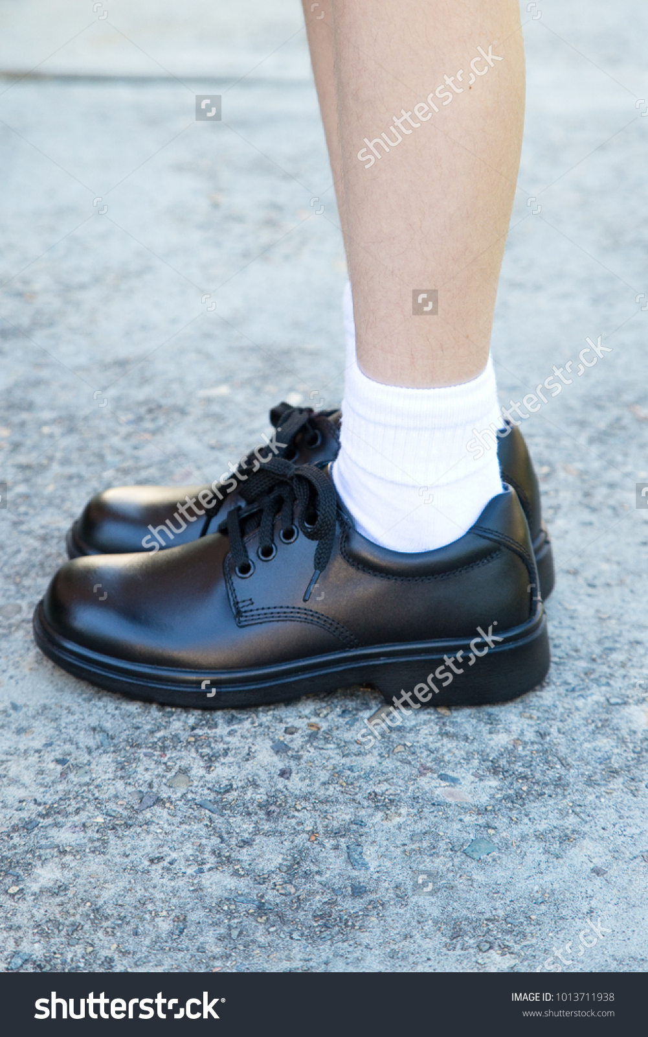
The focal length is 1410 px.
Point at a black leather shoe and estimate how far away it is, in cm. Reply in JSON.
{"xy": [303, 608], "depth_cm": 71.7}
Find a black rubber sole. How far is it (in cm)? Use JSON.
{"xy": [323, 672], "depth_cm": 72.8}
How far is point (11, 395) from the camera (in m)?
1.036
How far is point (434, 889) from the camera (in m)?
0.642
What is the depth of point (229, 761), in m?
0.703
